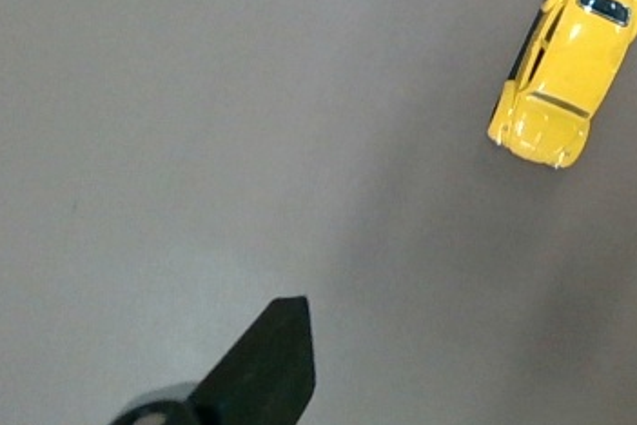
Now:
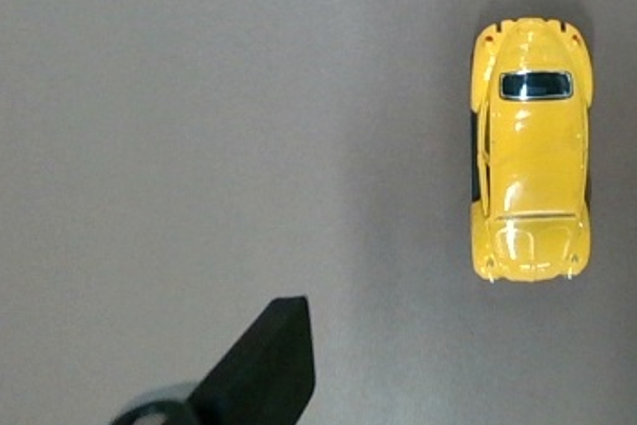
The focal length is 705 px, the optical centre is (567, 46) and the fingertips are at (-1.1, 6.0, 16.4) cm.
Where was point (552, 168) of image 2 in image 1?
[588, 70]
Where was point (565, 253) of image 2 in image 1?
[561, 146]
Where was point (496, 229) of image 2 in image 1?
[522, 102]
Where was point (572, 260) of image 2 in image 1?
[564, 155]
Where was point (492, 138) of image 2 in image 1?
[557, 30]
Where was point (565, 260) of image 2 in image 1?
[558, 152]
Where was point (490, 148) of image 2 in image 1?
[552, 37]
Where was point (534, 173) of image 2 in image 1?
[574, 68]
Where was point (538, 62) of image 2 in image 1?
out of view
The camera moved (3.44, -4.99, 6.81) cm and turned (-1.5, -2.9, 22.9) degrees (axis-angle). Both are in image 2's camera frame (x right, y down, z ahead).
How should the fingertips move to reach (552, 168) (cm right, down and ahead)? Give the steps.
In image 1: (588, 70)
Lens distortion: small
Corrected for the turn = (588, 70) rotated by (1.5, 2.9, -22.9) degrees = (627, 35)
Disparity in y = 35 − 168 = -133 px
Pixels from centre = 35 − 46 = -11 px
Depth = (focal length × move down − pixels from centre × move ahead) / disparity = (705 × (-4.99) − (-11) × 6.81) / (-133) = (-3517.95 − (-74.91)) / (-133) = -3443.04 / (-133) = 25.9 cm
Right of the camera = (x − centre x) × depth / focal length = (552 − 567) × 25.9 / 705 = -0.6 cm
Down from the camera = (y − centre y) × depth / focal length = (168 − 46) × 25.9 / 705 = 4.5 cm
From the fingertips = (right, down, depth) − fingertips = (-0.6, 4.5, 25.9) − (-1.1, 6.0, 16.4) = (0.5, -1.5, 9.5) cm
Is that point where the fingertips would close? no
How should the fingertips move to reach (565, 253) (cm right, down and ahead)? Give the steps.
In image 1: (561, 146)
Lens distortion: small
Corrected for the turn = (561, 146) rotated by (1.5, 2.9, -22.9) degrees = (631, 115)
Disparity in y = 115 − 253 = -138 px
Pixels from centre = 115 − 46 = 69 px
Depth = (focal length × move down − pixels from centre × move ahead) / disparity = (705 × (-4.99) − 69 × 6.81) / (-138) = (-3517.95 − 469.89) / (-138) = -3987.84 / (-138) = 28.9 cm
Right of the camera = (x − centre x) × depth / focal length = (565 − 567) × 28.9 / 705 = -0.1 cm
Down from the camera = (y − centre y) × depth / focal length = (253 − 46) × 28.9 / 705 = 8.5 cm
From the fingertips = (right, down, depth) − fingertips = (-0.1, 8.5, 28.9) − (-1.1, 6.0, 16.4) = (1.0, 2.5, 12.5) cm
Is that point where the fingertips would close? no
